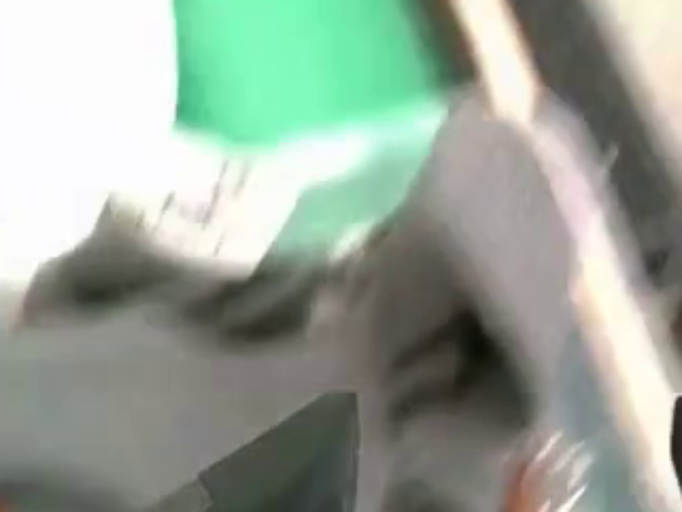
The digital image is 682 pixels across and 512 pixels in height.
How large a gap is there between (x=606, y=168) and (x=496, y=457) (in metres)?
0.472

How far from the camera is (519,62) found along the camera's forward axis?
38.5 cm

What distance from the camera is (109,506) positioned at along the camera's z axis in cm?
19.0

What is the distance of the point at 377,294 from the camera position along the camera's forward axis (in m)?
0.219

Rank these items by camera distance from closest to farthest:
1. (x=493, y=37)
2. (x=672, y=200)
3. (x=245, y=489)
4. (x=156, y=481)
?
1. (x=245, y=489)
2. (x=156, y=481)
3. (x=493, y=37)
4. (x=672, y=200)

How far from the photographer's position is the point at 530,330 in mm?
210

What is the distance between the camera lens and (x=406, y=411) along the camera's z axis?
0.212 metres

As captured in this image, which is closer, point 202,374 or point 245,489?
point 245,489

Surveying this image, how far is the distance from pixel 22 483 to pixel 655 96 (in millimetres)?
1370

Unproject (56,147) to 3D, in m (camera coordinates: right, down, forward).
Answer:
(-0.115, -0.044, 0.313)

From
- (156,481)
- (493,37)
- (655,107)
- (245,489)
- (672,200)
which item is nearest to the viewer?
(245,489)

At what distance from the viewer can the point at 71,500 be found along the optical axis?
192mm

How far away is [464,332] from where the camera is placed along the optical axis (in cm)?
21.3

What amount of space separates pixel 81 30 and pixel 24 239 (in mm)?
96

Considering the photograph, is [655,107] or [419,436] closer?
[419,436]

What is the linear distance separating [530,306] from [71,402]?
0.136 m

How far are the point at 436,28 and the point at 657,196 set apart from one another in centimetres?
33.7

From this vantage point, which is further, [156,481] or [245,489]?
[156,481]

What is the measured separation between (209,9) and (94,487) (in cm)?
27.4

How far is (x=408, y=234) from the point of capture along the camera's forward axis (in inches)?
8.53

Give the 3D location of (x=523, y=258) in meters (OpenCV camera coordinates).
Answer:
(0.059, 0.001, 0.215)

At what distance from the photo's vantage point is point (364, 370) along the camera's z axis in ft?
0.701

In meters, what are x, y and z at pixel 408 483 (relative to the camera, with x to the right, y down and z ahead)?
(0.021, 0.069, 0.204)
